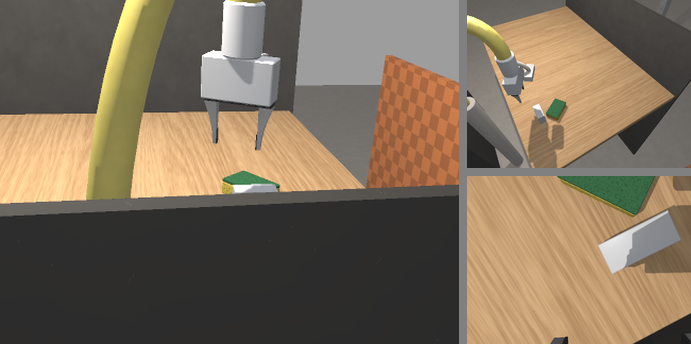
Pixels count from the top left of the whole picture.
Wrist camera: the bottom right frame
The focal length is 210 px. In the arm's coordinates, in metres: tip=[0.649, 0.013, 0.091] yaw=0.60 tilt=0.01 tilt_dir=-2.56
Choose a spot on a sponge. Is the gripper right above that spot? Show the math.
Sponge: pixel (611, 180)
Spot straight below the gripper: (615, 285)
Error right in the image ≈ -0.004 m
Error up in the image ≈ 0.113 m
Image right, in the arm's axes = (cos(yaw), sin(yaw)) = (cos(0.60), sin(0.60)) = (0.825, 0.565)
Image up, in the arm's axes = (-sin(yaw), cos(yaw)) = (-0.565, 0.825)
Move = error right × image right + error up × image up = -0.004 × (0.825, 0.565) + 0.113 × (-0.565, 0.825) = (-0.067, 0.091) m
Target = tip + move = (0.649, 0.013) + (-0.067, 0.091) = (0.582, 0.104) m
Length of the move = √((-0.067)² + 0.091²) = 0.113 m
Lined up (within 0.02 m)? 0.113 ≥ 0.02, so no
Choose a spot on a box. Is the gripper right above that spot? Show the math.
Box: pixel (639, 242)
Spot straight below the gripper: (615, 285)
Error right in the image ≈ 0.021 m
Error up in the image ≈ 0.051 m
Image right, in the arm's axes = (cos(yaw), sin(yaw)) = (cos(0.60), sin(0.60)) = (0.825, 0.565)
Image up, in the arm's axes = (-sin(yaw), cos(yaw)) = (-0.565, 0.825)
Move = error right × image right + error up × image up = 0.021 × (0.825, 0.565) + 0.051 × (-0.565, 0.825) = (-0.011, 0.054) m
Target = tip + move = (0.649, 0.013) + (-0.011, 0.054) = (0.638, 0.067) m
Length of the move = √((-0.011)² + 0.054²) = 0.055 m
Lined up (within 0.02 m)? 0.055 ≥ 0.02, so no
